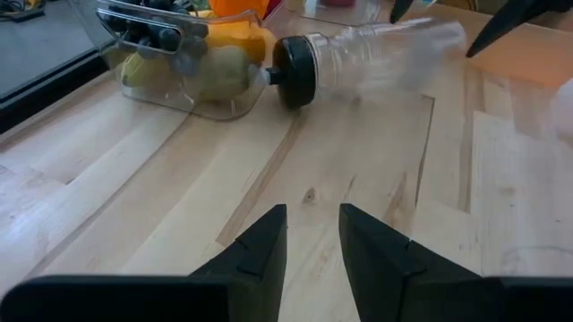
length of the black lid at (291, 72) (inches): 2.6
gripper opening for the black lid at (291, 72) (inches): 1.7
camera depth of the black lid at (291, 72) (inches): 10.3
